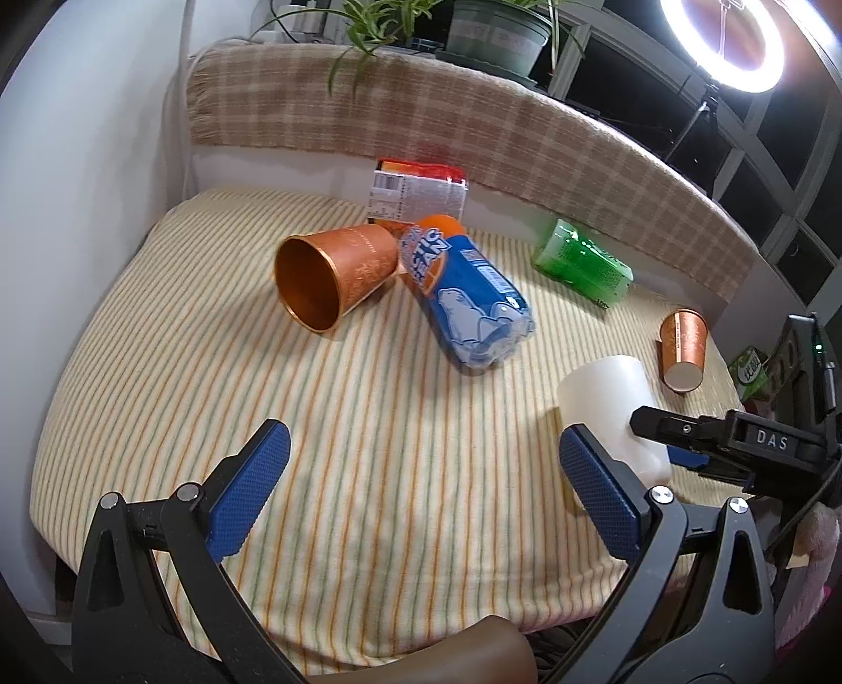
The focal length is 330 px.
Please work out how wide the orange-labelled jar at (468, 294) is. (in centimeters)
5.7
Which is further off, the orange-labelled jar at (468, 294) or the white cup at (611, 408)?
orange-labelled jar
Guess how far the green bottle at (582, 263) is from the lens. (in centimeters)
33.8
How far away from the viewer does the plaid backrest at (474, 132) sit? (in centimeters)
30.6
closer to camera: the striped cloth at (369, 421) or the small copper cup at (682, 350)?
striped cloth
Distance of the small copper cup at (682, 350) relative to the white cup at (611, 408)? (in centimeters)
20.7
